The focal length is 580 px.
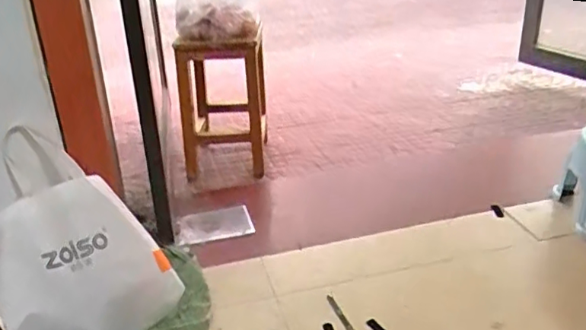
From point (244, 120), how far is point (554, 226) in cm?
90.6

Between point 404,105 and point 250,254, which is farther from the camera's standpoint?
point 404,105

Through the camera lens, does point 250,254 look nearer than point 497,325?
No

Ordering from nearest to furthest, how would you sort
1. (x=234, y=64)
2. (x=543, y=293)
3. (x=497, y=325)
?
(x=497, y=325), (x=543, y=293), (x=234, y=64)

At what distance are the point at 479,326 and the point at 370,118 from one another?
2.932 ft

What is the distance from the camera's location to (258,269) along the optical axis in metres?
1.17

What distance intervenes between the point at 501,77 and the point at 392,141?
508 millimetres

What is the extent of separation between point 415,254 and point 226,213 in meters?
0.43

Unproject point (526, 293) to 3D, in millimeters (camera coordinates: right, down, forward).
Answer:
(446, 247, 1103)

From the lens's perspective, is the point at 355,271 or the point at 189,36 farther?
the point at 189,36

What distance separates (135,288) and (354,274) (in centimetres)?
46.7

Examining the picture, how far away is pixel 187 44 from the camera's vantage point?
1344 mm

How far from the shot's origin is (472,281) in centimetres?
109.8

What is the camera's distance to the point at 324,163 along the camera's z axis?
1.55m

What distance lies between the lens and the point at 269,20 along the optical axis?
2231 millimetres

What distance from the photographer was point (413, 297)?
106.0 cm

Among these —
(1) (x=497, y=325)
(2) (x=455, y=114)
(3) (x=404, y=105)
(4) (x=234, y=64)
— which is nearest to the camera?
(1) (x=497, y=325)

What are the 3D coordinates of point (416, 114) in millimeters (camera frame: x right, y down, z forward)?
(363, -149, 1696)

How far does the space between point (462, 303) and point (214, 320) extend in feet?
1.50

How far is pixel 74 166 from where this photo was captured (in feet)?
3.07

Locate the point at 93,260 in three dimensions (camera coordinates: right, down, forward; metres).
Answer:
(-0.310, 0.148, 0.894)

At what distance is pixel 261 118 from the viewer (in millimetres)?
1469

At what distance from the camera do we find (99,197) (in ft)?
3.02
